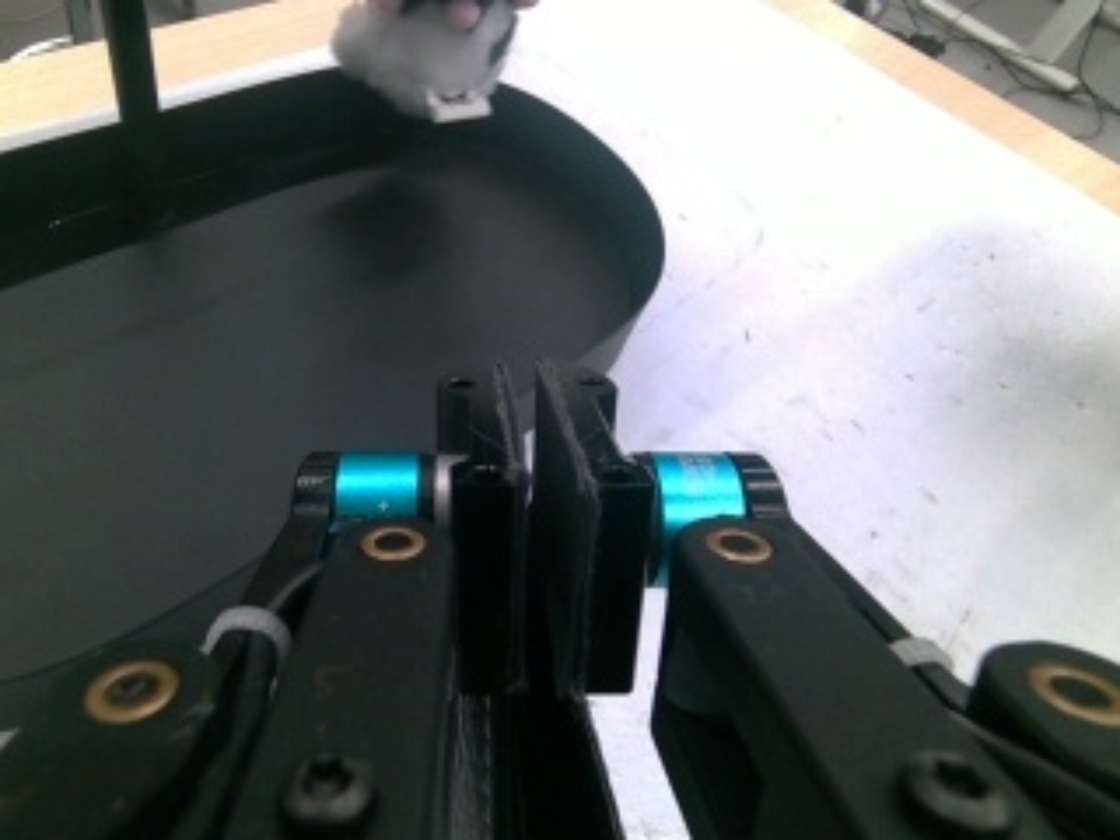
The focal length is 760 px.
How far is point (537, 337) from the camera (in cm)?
26.1
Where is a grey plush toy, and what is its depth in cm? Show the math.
Location: (428, 43)
Endpoints: (337, 61), (502, 61)
Span in the image = 502 − 337 = 165 px
Physical span ≈ 5.7 cm
Depth = focal length × physical span / span in the image = 760 × 5.7 / 165 = 26.3 cm
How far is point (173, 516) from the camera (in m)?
0.20
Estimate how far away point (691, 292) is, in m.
0.29
